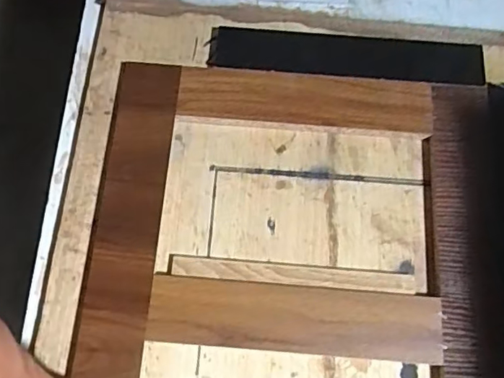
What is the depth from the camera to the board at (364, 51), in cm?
59.5
